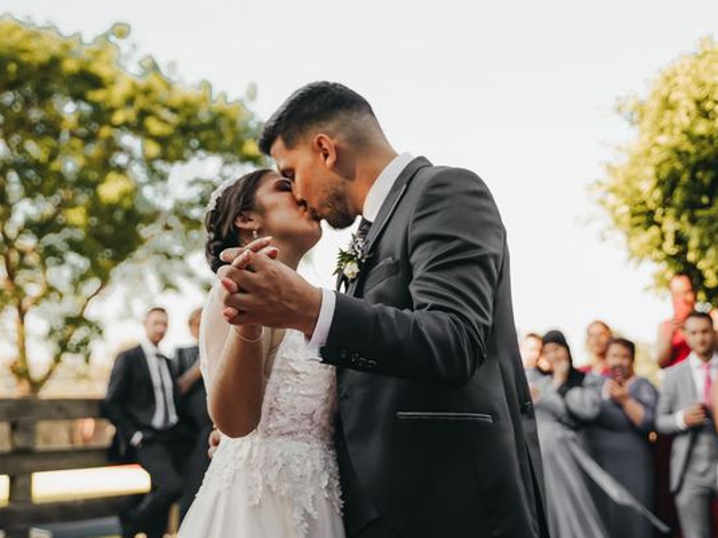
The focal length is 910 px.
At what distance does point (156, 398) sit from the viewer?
792 cm

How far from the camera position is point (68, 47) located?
23197 mm

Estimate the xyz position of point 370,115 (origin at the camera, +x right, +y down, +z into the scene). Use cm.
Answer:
(3, -47, 279)

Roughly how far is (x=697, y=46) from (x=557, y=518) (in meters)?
12.7

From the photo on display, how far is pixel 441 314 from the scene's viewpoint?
1.95 meters

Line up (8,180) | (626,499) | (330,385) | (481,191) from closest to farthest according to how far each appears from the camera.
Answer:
(481,191)
(330,385)
(626,499)
(8,180)

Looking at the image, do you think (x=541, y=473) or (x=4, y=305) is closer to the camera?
(x=541, y=473)

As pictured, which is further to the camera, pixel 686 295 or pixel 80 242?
pixel 80 242

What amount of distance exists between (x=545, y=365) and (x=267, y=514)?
628 cm

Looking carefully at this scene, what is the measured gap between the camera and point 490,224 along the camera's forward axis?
2261mm

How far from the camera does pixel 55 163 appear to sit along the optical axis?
2246 cm

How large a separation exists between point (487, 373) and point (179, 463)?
6.10m

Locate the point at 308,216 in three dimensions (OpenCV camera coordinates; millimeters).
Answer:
(-165, -172, 3000)

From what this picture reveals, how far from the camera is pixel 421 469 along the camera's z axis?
89.3 inches

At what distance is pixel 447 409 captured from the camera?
2.28m

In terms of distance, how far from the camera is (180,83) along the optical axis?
2467 cm

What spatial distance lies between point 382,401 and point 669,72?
16.7 metres

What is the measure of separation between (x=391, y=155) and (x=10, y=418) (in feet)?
17.3

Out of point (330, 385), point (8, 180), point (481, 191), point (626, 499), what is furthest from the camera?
point (8, 180)

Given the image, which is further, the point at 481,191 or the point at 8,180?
the point at 8,180

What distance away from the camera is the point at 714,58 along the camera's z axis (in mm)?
15929

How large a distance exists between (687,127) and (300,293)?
611 inches

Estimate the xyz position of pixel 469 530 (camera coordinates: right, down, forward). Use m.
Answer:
(0.27, 0.65, 2.26)
